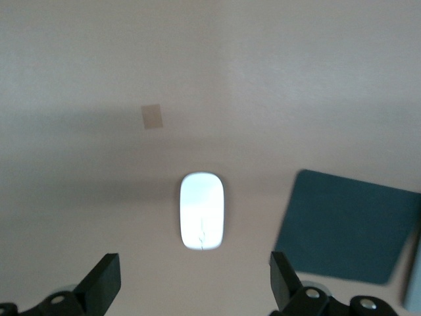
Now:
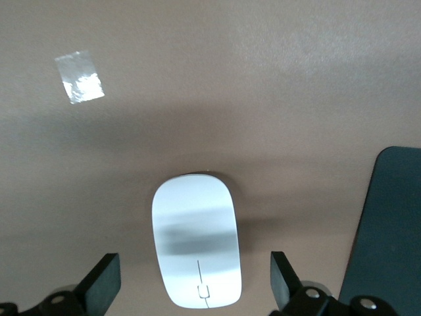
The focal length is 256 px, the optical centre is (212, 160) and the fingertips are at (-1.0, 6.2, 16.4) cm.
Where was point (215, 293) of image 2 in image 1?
[207, 239]
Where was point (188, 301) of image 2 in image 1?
[192, 242]
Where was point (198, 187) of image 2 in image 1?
[205, 180]
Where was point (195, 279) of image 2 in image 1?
[198, 228]
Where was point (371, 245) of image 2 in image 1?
[293, 219]
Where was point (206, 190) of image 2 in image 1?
[209, 181]
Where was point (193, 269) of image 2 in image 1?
[198, 223]
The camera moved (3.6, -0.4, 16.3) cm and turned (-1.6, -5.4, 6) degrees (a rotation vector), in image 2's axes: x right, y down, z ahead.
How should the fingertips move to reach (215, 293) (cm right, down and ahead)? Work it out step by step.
Same point in image 1: (207, 239)
Lens distortion: small
Corrected for the turn = (207, 239) rotated by (1.6, 5.4, -6) degrees = (239, 230)
Shift in y = 230 - 293 = -63 px
Pixels from centre = 230 - 160 = 70 px
Depth = (focal length · move down - pixels from centre · move ahead) / shift = (256 · (-0.4) - 70 · 16.3) / (-63) = (-102.4 - 1141) / (-63) = -1243.4 / (-63) = 19.7 cm
Right of the camera = (x - centre x) · depth / focal length = (215 - 212) · 19.7 / 256 = 0.2 cm
Down from the camera = (y - centre y) · depth / focal length = (293 - 160) · 19.7 / 256 = 10.2 cm
Offset = (right, down, depth) - fingertips = (0.2, 10.2, 19.7) - (-1.0, 6.2, 16.4) = (1.2, 4.0, 3.3) cm
If I closed now, would that point be between the fingertips? no
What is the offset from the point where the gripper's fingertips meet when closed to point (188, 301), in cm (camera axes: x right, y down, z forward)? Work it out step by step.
Same point in image 1: (192, 242)
Lens distortion: small
Corrected for the turn = (192, 242) rotated by (1.6, 5.4, -6) degrees = (224, 234)
Shift in y = 234 - 301 = -67 px
Pixels from centre = 234 - 160 = 74 px
Depth = (focal length · move down - pixels from centre · move ahead) / shift = (256 · (-0.4) - 74 · 16.3) / (-67) = (-102.4 - 1206.2) / (-67) = -1308.6 / (-67) = 19.5 cm
Right of the camera = (x - centre x) · depth / focal length = (188 - 212) · 19.5 / 256 = -1.8 cm
Down from the camera = (y - centre y) · depth / focal length = (301 - 160) · 19.5 / 256 = 10.7 cm
Offset = (right, down, depth) - fingertips = (-1.8, 10.7, 19.5) - (-1.0, 6.2, 16.4) = (-0.8, 4.5, 3.1) cm
If I closed now, would that point be between the fingertips? no
